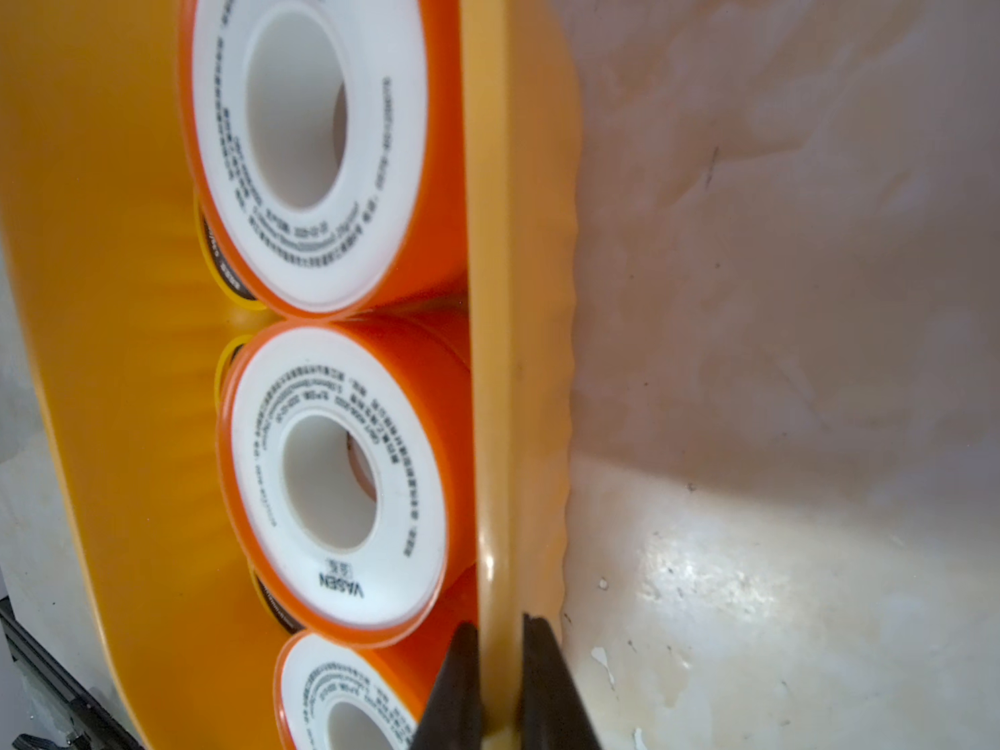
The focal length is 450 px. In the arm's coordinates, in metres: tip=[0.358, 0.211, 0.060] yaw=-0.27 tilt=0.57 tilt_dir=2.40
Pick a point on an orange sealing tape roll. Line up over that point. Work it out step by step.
Orange sealing tape roll: at (392, 480)
Spot straight below the gripper: (582, 545)
Offset right in the picture ≈ -0.027 m
Offset up in the picture ≈ 0.031 m
Picture right, in the arm's axes = (cos(yaw), sin(yaw)) = (cos(-0.27), sin(-0.27)) = (0.964, -0.267)
Picture up, in the arm's axes = (-sin(yaw), cos(yaw)) = (0.267, 0.964)
Move = offset right · picture right + offset up · picture up = -0.027 · (0.964, -0.267) + 0.031 · (0.267, 0.964) = (-0.018, 0.037) m
New position = tip + move = (0.358, 0.211) + (-0.018, 0.037) = (0.340, 0.248) m
Length of the move = √((-0.018)² + 0.037²) = 0.041 m
Lined up to begin with (within 0.02 m)? 0.041 ≥ 0.02, so no
